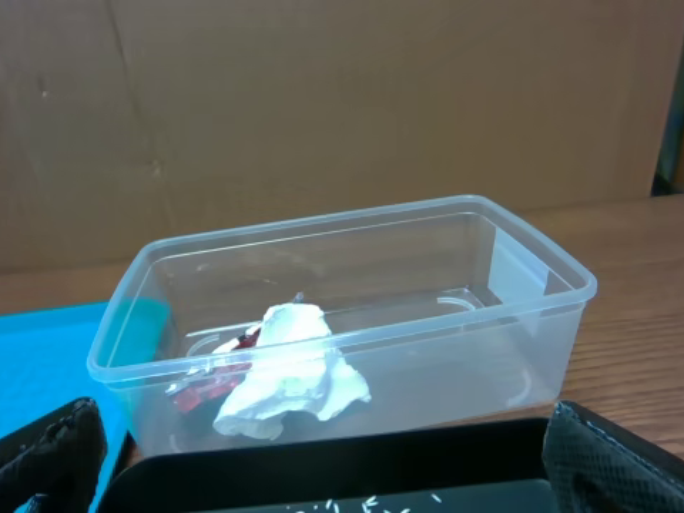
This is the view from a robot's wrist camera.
Of point (44, 319) and point (285, 335), the more distant from the viewpoint is point (44, 319).
Of point (208, 332) and point (502, 203), the more distant from the viewpoint is point (502, 203).
The depth of point (177, 307) is 0.428 meters.
In camera coordinates, point (607, 334) has a depth of 0.401 meters.
The Euclidean distance from point (44, 319) to point (289, 307) measures 0.285 meters.
The distance between the camera and point (289, 307) comes out to 0.376 meters.
